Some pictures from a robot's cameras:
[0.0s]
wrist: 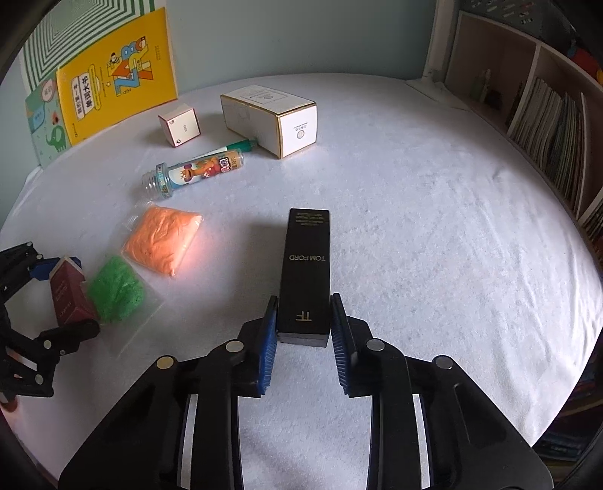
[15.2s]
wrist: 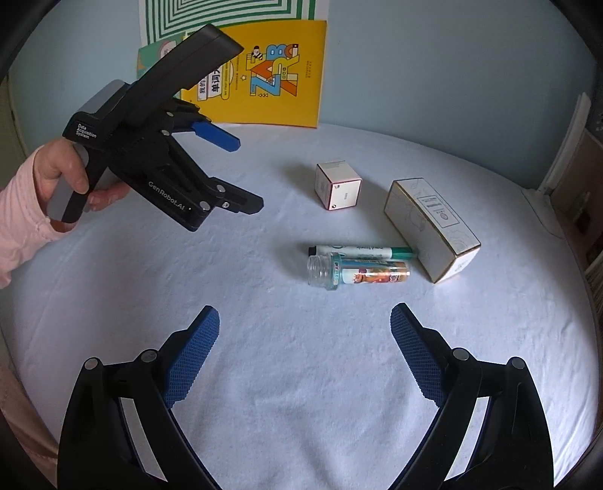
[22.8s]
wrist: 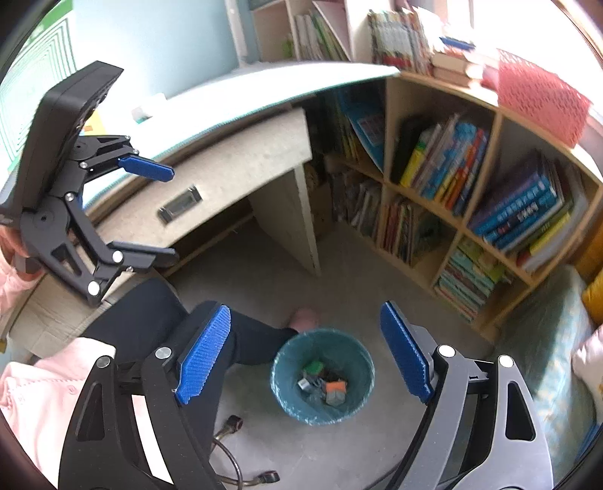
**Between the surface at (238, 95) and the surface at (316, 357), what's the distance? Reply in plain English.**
The real-world distance between the surface at (238, 95) and the surface at (316, 357) is approximately 710 mm.

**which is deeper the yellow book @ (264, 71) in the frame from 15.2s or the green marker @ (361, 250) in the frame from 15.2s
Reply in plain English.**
For the yellow book @ (264, 71) in the frame from 15.2s versus the green marker @ (361, 250) in the frame from 15.2s, the deeper object is the yellow book.

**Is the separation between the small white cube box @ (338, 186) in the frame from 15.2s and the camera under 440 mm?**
yes

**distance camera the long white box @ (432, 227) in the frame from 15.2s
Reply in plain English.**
By my estimate, the long white box @ (432, 227) in the frame from 15.2s is 195 mm from the camera.

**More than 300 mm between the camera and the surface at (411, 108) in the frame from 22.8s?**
yes

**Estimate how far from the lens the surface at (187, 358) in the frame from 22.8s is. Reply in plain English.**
The z-distance from the camera to the surface at (187, 358) in the frame from 22.8s is 68 mm.

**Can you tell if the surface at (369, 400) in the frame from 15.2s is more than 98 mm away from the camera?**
yes

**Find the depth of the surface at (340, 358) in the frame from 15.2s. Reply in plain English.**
The camera is separated from the surface at (340, 358) in the frame from 15.2s by 164 mm.

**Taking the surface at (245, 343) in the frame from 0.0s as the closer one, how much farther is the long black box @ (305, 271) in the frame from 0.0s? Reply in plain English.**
Seen from the camera, the long black box @ (305, 271) in the frame from 0.0s lies further off than the surface at (245, 343) in the frame from 0.0s by about 38 mm.

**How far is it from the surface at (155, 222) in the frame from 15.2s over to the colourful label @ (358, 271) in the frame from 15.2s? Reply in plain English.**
A string stretched from the surface at (155, 222) in the frame from 15.2s to the colourful label @ (358, 271) in the frame from 15.2s would measure 247 mm.

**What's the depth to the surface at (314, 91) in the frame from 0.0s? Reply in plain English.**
In camera coordinates, the surface at (314, 91) in the frame from 0.0s has a depth of 331 mm.

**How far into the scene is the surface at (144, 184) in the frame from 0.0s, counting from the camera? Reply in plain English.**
Looking through the camera, the surface at (144, 184) in the frame from 0.0s is about 162 mm away.

